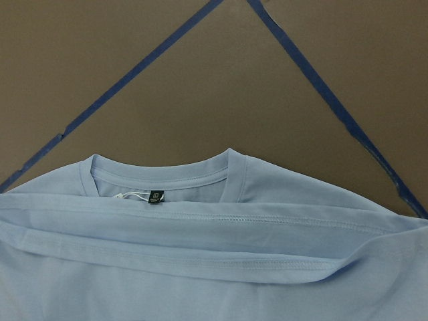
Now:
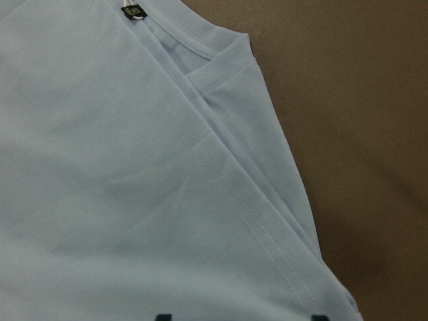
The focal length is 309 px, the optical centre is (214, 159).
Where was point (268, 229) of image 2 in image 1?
out of view
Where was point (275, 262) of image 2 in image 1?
out of view
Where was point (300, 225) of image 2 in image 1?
out of view
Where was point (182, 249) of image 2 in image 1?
out of view
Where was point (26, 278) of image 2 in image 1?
out of view
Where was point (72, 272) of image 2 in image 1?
out of view
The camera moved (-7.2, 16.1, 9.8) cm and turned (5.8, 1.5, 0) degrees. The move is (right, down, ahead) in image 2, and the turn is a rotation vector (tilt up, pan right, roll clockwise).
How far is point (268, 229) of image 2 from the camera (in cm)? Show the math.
Same point in image 1: out of view, so can't triangulate
Depth ≈ 19.1 cm
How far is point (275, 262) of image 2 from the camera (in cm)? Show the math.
Same point in image 1: out of view, so can't triangulate
Depth ≈ 18.6 cm
